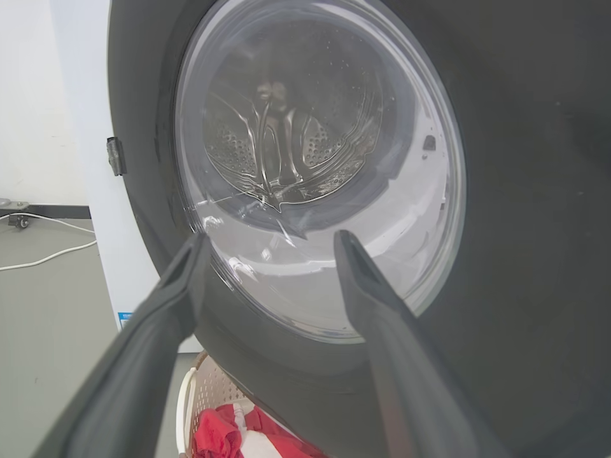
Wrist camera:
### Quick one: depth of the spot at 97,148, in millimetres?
The spot at 97,148 sits about 386 millimetres away.

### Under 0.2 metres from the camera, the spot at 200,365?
No.

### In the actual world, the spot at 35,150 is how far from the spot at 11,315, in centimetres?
I'd say 51.9 centimetres.

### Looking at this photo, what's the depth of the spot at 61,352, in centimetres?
Roughly 60.8 centimetres from the viewpoint.

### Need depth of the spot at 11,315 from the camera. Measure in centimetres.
Looks like 66.5 centimetres.

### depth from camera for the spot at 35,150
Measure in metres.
It's 0.886 metres away.

